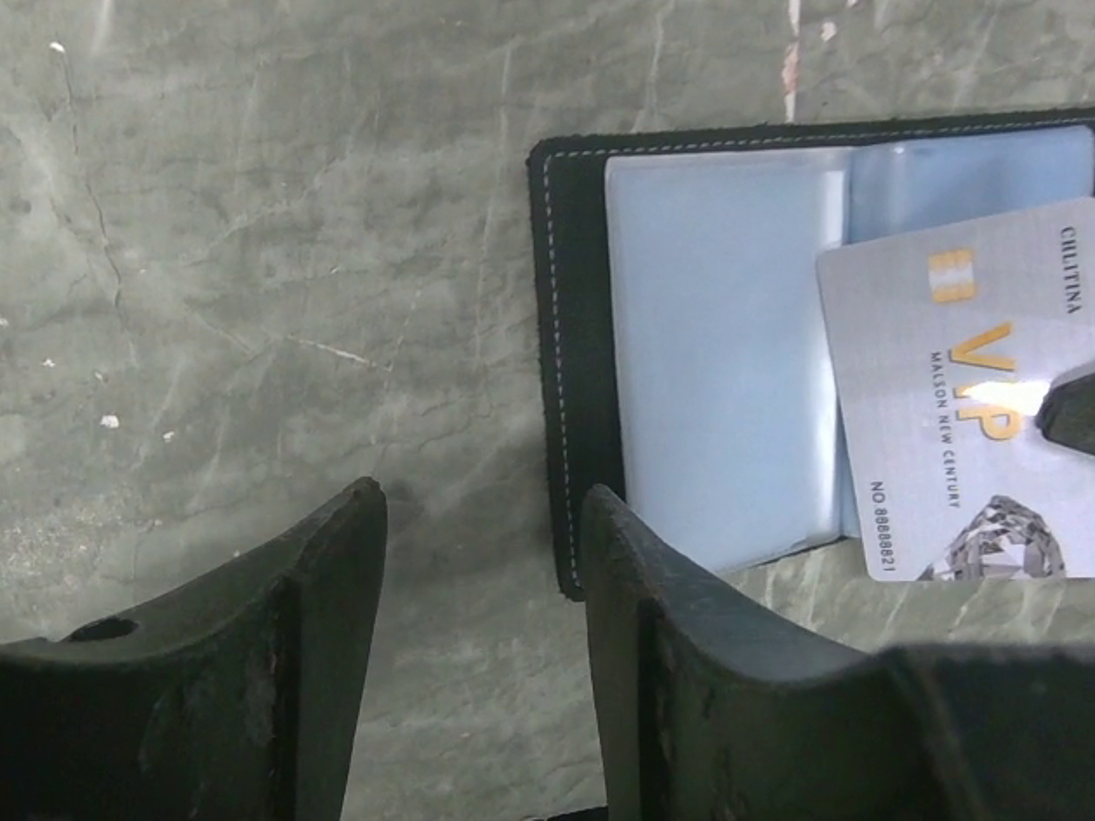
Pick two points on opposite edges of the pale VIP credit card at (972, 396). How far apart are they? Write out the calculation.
Physical size ≈ 8.3 cm
Edge pixels: (959, 222), (987, 576)
Size in pixels = √((987 - 959)² + (576 - 222)²) = 355 px
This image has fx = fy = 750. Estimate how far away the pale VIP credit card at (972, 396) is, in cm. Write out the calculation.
Depth = focal length × physical size / size in pixels = 750 × 8.3 / 355 = 17.5 cm
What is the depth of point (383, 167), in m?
0.150
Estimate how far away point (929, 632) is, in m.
0.218
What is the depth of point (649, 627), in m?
0.080
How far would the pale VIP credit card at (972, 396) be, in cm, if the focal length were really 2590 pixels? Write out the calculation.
Depth = focal length × physical size / size in pixels = 2590 × 8.3 / 355 = 60.6 cm
